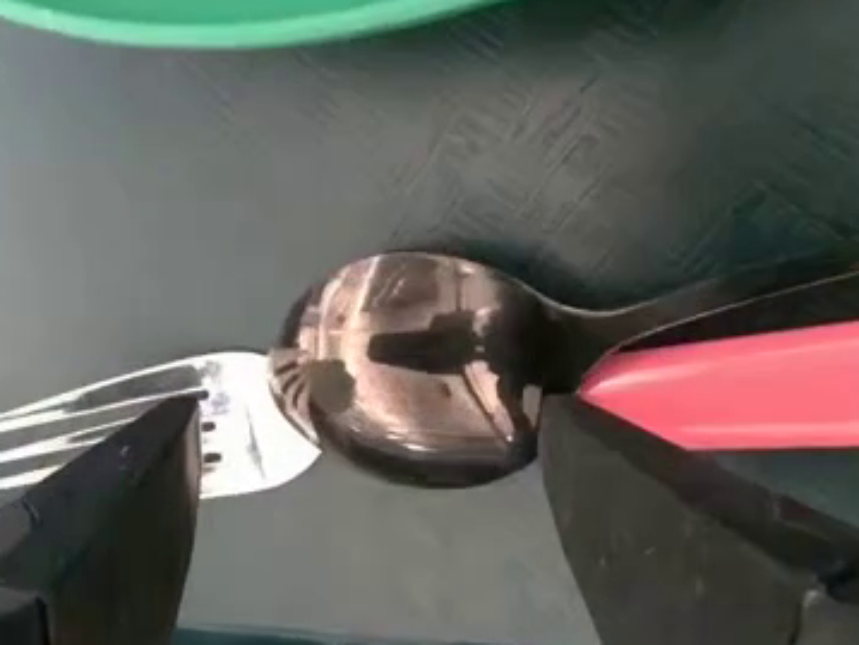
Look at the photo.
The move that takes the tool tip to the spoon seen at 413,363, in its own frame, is 0.004 m to the right, 0.006 m up and 0.010 m forward.
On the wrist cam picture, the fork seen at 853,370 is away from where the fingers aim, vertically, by 0.013 m up.
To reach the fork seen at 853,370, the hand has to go right.
